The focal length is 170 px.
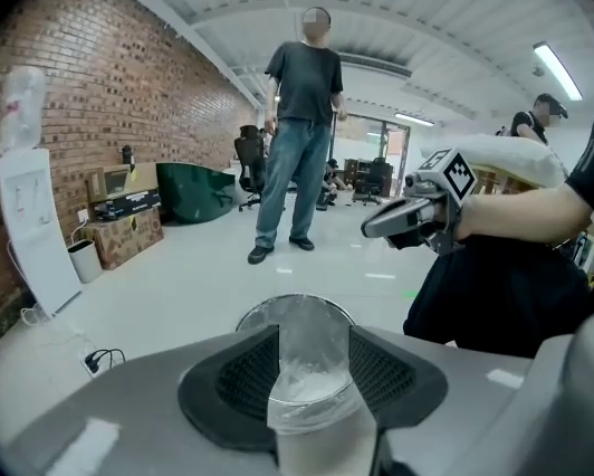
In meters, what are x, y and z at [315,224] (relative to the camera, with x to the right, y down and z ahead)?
(0.220, -0.170, 2.009)

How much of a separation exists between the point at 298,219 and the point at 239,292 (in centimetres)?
72.6

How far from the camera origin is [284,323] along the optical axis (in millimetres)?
371

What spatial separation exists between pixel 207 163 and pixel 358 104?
4544 mm

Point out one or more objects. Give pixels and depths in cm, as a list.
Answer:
- lined wastebasket (291,315): 37.8 cm

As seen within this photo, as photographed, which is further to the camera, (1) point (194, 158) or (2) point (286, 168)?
(1) point (194, 158)

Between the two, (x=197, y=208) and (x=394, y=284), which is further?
(x=197, y=208)

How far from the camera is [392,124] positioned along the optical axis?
4356 mm

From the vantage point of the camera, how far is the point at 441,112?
299.0 cm

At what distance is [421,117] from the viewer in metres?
3.670

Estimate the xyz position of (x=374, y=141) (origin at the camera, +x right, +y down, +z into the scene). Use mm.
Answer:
(2408, -3125, 4664)

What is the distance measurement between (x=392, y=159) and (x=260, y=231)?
558.9cm

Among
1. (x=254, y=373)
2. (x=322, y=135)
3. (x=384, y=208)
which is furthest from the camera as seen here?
(x=322, y=135)

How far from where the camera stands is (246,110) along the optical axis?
368.5 centimetres

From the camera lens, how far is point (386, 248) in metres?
1.442

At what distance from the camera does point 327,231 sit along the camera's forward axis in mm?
1767

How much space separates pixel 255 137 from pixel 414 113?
4861 millimetres

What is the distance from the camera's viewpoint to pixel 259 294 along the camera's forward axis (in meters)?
0.825
